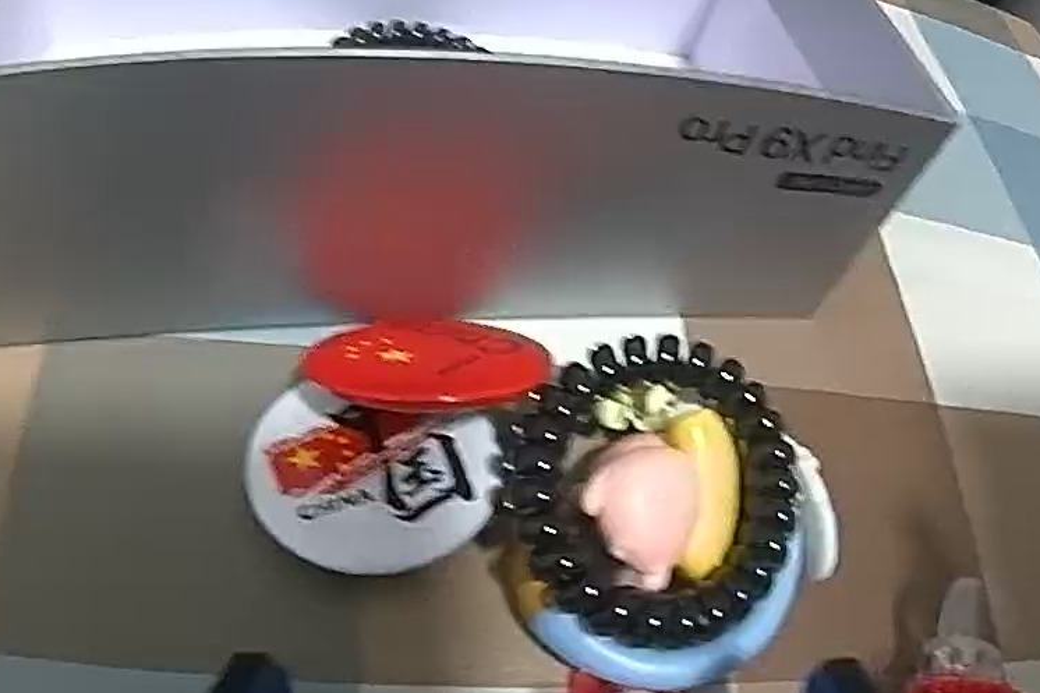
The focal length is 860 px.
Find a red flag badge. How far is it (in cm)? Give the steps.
Position in the image: (423, 360)
Opposite edges: (300, 367), (551, 367)
Apparent size = 551 − 300 = 251 px
Physical size ≈ 4.0 cm
Depth = focal length × physical size ÷ apparent size = 860 × 4.0 ÷ 251 = 13.7 cm
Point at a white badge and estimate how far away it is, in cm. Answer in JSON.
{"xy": [370, 484], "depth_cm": 13.5}
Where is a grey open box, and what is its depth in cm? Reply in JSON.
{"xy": [406, 190], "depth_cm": 12.9}
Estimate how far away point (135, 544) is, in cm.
12.8
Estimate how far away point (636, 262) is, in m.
0.158
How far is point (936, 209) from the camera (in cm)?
22.1
